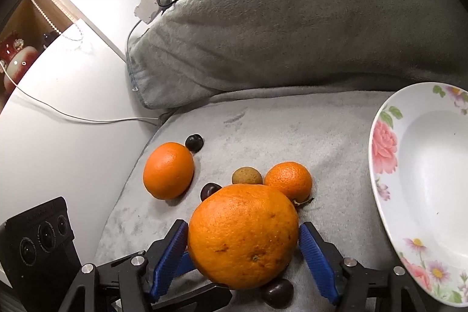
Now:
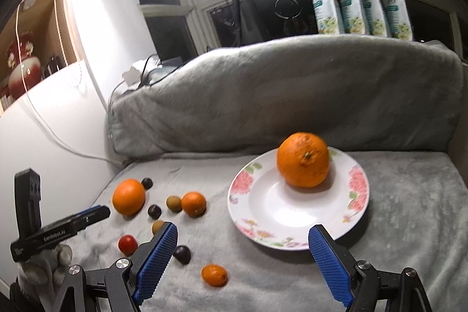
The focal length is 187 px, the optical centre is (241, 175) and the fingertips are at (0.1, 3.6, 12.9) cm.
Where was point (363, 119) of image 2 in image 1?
out of view
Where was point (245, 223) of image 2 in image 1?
[410, 248]
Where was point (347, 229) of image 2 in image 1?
out of view
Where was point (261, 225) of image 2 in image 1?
[431, 249]
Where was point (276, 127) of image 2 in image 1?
[405, 49]
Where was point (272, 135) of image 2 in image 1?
[398, 61]
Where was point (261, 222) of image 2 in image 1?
[430, 243]
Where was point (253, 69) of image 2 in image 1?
out of view
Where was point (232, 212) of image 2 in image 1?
[387, 219]
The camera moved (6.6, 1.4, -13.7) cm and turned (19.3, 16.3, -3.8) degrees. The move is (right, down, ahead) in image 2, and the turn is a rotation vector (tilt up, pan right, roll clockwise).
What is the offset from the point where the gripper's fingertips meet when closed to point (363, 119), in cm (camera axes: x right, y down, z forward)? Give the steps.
Same point in image 1: out of view, so can't triangulate
Depth ≈ 24.2 cm
Right of the camera ≈ 19.4 cm
Down from the camera ≈ -8.9 cm
Offset = (right, down, depth) - fingertips = (19.4, -8.9, 24.2) - (0.1, 3.6, 12.9) = (19.3, -12.5, 11.3) cm
Would closing now pinch that exact spot? no
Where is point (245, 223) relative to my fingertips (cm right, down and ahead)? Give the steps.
Same point in image 1: (410, 248)
Lens distortion: too large to triangulate
Depth ≈ 20.3 cm
Right of the camera ≈ 0.5 cm
Down from the camera ≈ 5.4 cm
Offset = (right, down, depth) - fingertips = (0.5, 5.4, 20.3) - (0.1, 3.6, 12.9) = (0.4, 1.8, 7.4) cm
Would closing now pinch that exact spot? no
